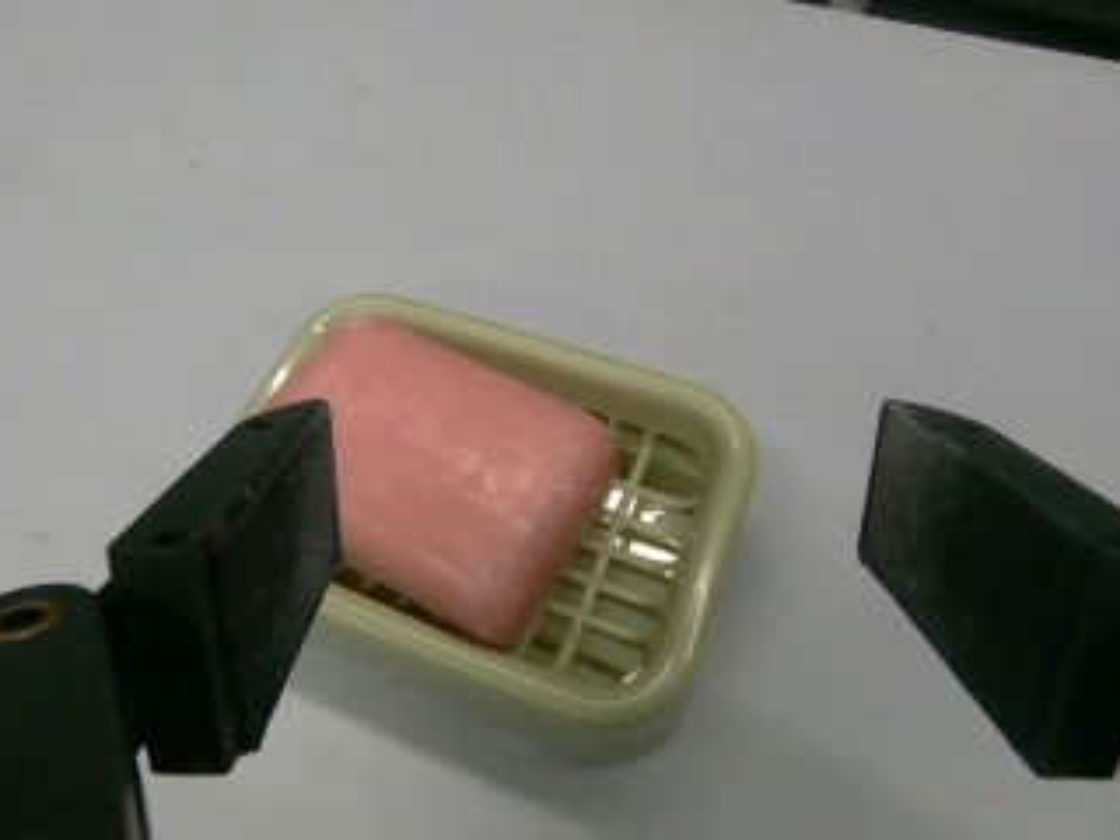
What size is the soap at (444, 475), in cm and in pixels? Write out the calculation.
Real size ≈ 7.6 cm
Edge pixels: (285, 381), (571, 550)
Apparent size = √((571 - 285)² + (550 - 381)²) = 332 px
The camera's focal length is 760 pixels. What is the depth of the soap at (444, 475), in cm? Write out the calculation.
Depth = focal length × real size / apparent size = 760 × 7.6 / 332 = 17.4 cm
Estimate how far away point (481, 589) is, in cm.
15.2
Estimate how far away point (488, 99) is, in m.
0.30
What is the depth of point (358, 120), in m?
0.30
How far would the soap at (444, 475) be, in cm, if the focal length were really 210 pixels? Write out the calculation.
Depth = focal length × real size / apparent size = 210 × 7.6 / 332 = 4.8 cm
